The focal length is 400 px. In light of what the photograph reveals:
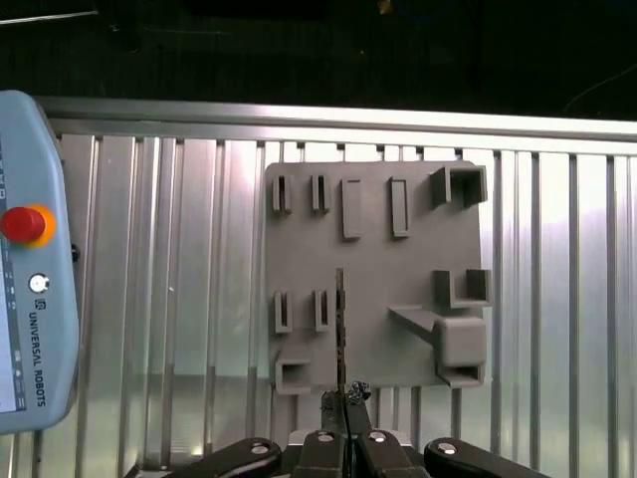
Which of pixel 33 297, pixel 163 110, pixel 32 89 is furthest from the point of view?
pixel 32 89

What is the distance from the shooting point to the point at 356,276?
37.7 centimetres

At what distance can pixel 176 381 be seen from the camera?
37.3cm

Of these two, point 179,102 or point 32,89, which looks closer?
point 179,102

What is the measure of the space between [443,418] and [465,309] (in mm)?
109

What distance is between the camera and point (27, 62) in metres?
1.154

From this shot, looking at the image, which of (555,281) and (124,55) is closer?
(555,281)

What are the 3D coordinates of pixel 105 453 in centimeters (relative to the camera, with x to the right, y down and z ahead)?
(-20.0, 19.7, 36.7)

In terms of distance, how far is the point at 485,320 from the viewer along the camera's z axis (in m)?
0.386

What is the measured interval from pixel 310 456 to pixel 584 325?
391 mm

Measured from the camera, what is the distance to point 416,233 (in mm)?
380

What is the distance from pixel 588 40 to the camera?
1236 mm

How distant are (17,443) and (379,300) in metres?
0.365

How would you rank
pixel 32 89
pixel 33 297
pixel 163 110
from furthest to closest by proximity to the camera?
pixel 32 89 → pixel 163 110 → pixel 33 297

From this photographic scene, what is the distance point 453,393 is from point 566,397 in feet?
0.373

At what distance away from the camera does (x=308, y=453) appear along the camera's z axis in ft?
0.345

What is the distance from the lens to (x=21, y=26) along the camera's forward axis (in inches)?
44.69

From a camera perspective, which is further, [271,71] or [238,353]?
[271,71]

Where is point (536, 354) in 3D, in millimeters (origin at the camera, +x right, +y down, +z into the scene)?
(217, 108, 386)

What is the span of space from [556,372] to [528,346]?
3.9 cm

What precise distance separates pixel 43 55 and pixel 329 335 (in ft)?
4.289

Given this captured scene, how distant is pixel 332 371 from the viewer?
372 millimetres

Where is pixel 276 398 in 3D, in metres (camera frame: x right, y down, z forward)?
(-0.039, 0.147, 0.376)
